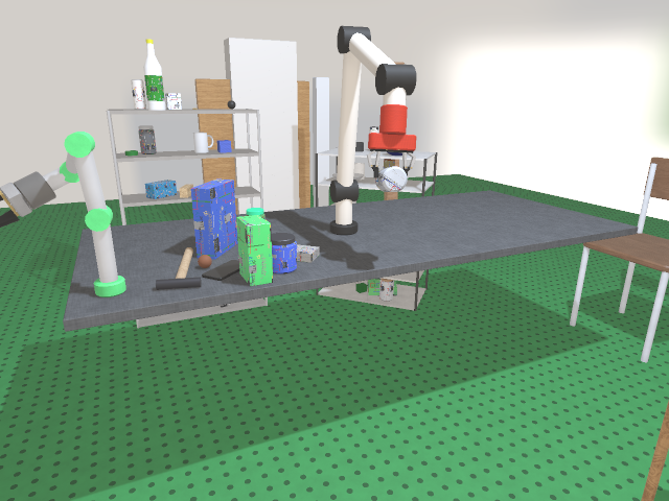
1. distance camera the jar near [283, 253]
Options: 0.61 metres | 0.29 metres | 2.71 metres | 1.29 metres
1.29 metres
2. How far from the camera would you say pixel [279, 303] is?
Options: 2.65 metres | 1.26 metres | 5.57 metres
2.65 metres
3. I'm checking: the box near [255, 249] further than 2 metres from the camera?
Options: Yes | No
No
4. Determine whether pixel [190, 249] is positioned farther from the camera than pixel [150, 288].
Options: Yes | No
Yes
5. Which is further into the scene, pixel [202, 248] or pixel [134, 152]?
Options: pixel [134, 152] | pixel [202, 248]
pixel [134, 152]
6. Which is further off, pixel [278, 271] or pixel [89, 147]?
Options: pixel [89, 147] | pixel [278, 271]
pixel [278, 271]
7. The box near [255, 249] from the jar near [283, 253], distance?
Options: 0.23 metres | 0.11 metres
0.11 metres
